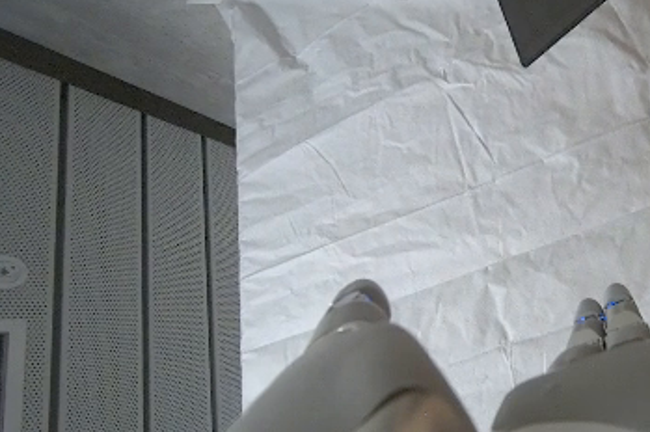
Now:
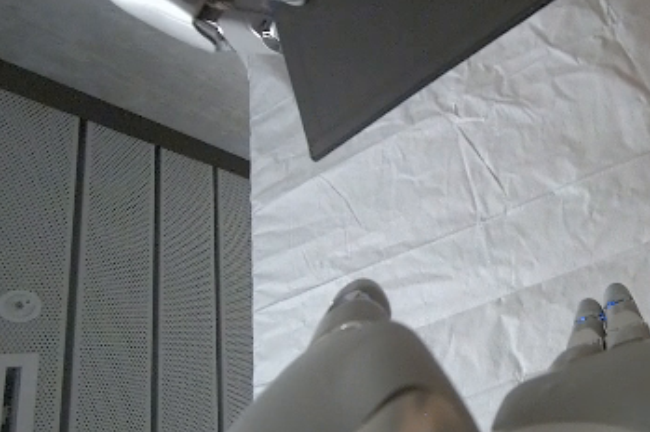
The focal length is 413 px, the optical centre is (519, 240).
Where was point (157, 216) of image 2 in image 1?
[144, 185]
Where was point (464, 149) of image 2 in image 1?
[453, 116]
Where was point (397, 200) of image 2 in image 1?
[385, 167]
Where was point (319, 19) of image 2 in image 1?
moved
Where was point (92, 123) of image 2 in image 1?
[74, 87]
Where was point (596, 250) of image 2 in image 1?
[584, 219]
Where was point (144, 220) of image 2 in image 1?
[131, 189]
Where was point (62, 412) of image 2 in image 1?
[52, 378]
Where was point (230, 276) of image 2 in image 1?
[220, 247]
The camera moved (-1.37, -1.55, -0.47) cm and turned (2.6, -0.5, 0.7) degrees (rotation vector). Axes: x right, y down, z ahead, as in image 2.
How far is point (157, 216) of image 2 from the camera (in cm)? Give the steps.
Match in image 1: (144, 185)
Lens distortion: small
Without the rotation = (144, 185) rotated by (-2.6, 0.5, -0.7) degrees = (152, 209)
Shift in y = 209 - 216 = -7 px, too small to triangulate
Depth: about 134.1 cm
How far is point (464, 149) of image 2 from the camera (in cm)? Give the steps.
Match in image 1: (453, 116)
Lens distortion: small, but non-square pixels can throw off triangulation
Depth: about 70.0 cm
